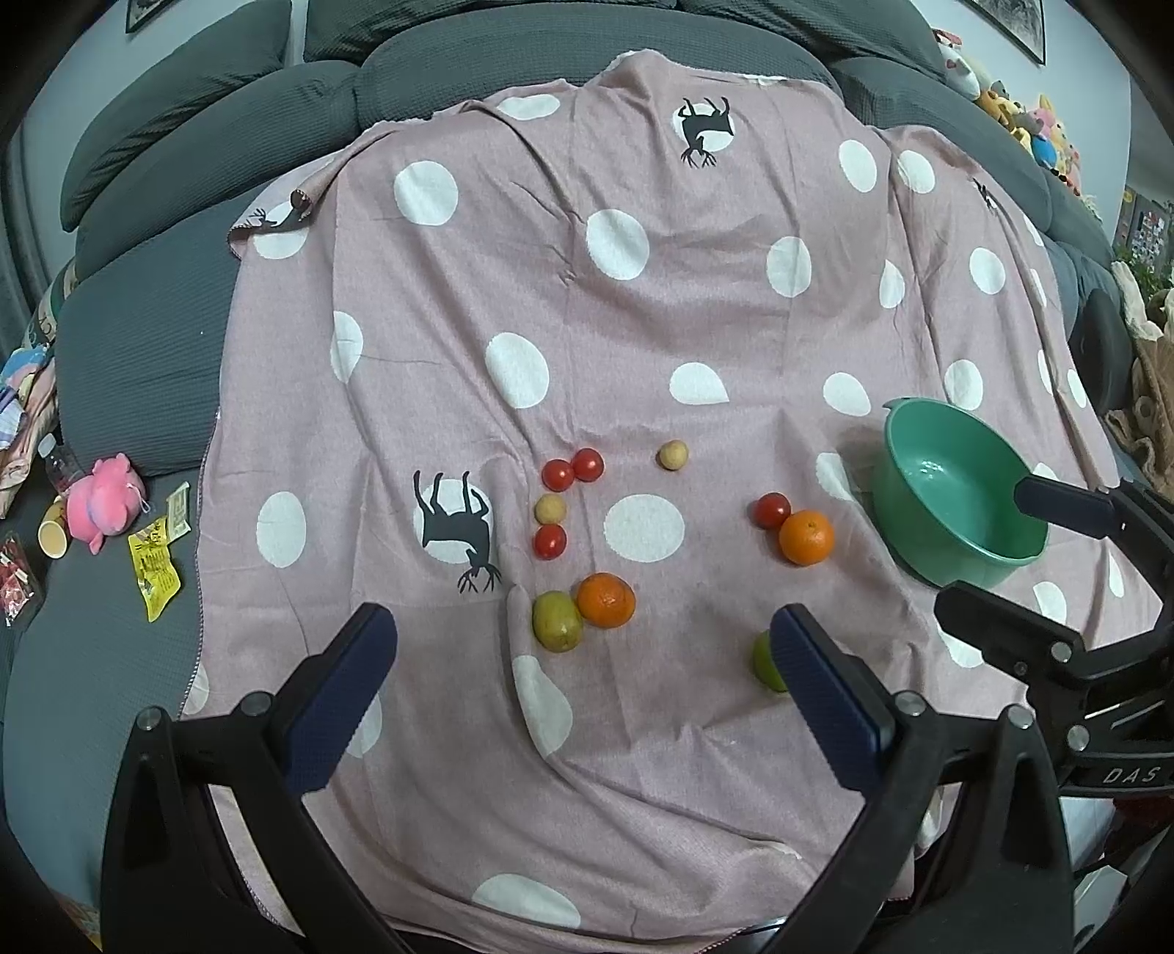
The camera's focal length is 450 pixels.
- quick one: does the yellow-green fruit at pixel (556, 621) move right or left to get to the green bowl at pixel (947, 475)?
= right
- In the image, to move the yellow-green fruit at pixel (556, 621) to the green bowl at pixel (947, 475), is the direction down or up?
= up
- Is the yellow-green fruit at pixel (556, 621) thinner than 0.5 in in width?
= No
